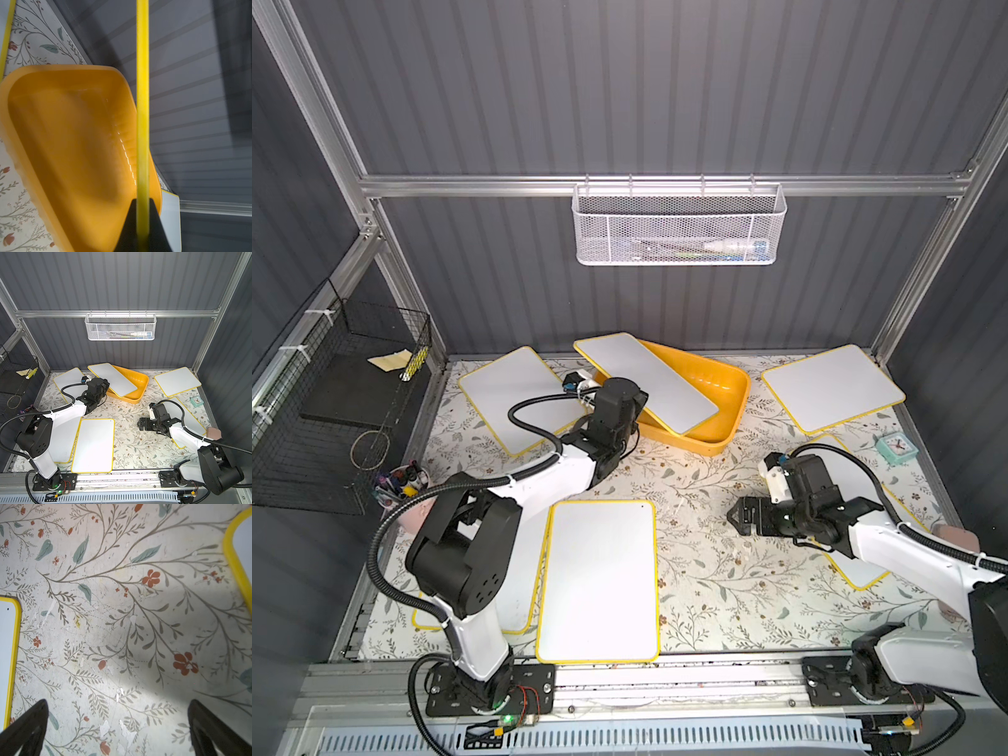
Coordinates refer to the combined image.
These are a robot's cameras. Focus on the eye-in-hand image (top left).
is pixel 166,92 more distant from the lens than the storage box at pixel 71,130 yes
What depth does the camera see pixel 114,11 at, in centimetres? ~29.8 cm
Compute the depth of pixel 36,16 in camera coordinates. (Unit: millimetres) ~264 mm
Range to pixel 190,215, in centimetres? ~65.9 cm
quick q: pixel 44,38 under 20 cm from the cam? no
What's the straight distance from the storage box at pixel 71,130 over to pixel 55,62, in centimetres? ~12.3 cm
